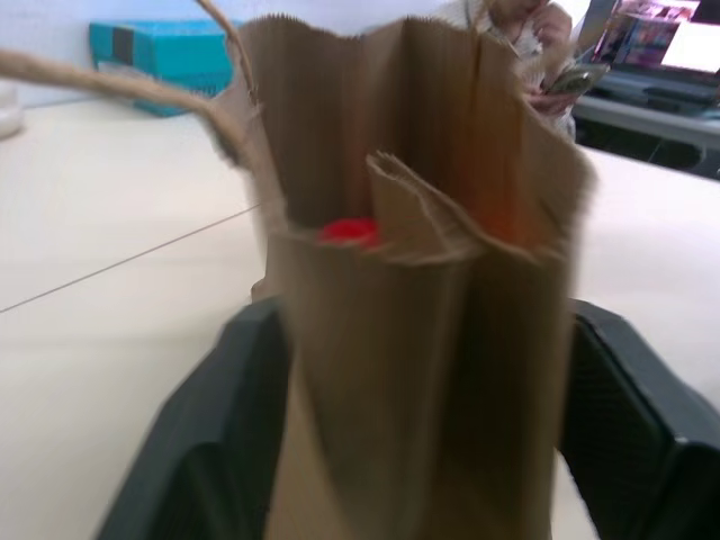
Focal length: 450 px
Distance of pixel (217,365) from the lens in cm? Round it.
7
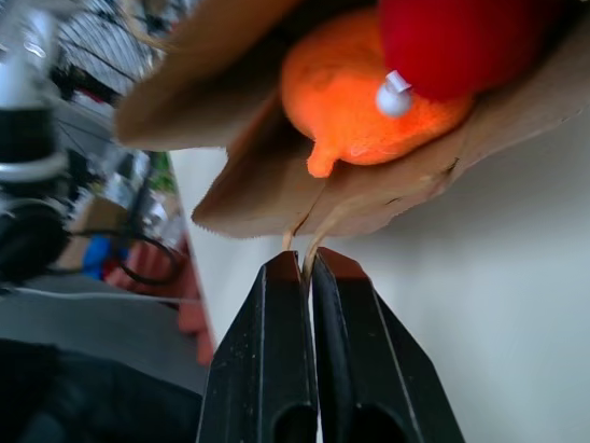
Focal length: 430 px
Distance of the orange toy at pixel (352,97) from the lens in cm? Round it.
14
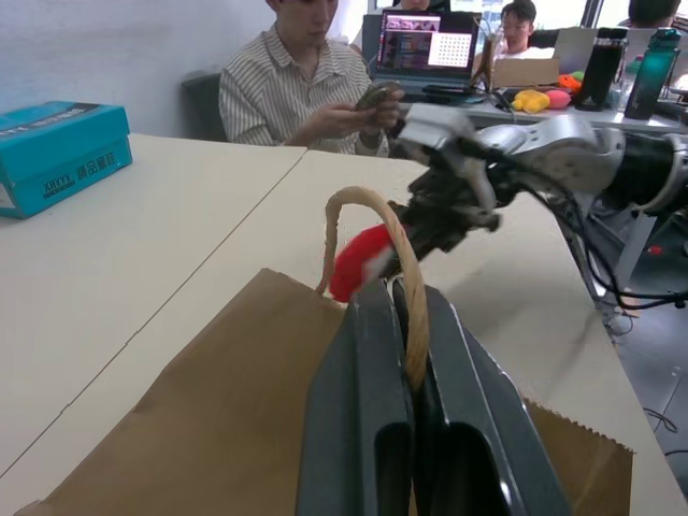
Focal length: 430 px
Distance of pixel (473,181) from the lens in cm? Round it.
32
